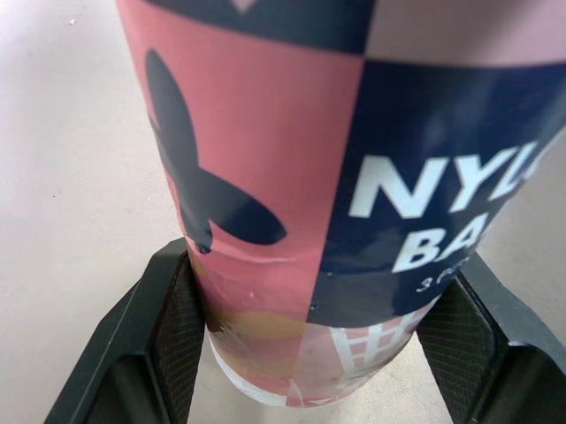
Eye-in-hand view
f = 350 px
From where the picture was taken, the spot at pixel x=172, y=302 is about 0.065 m away.
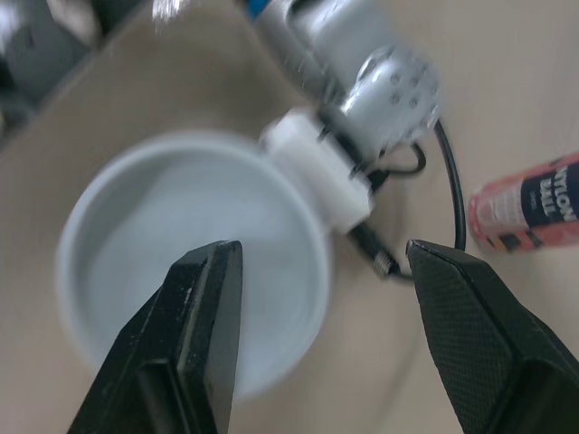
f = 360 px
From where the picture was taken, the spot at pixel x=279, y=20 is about 0.189 m away.
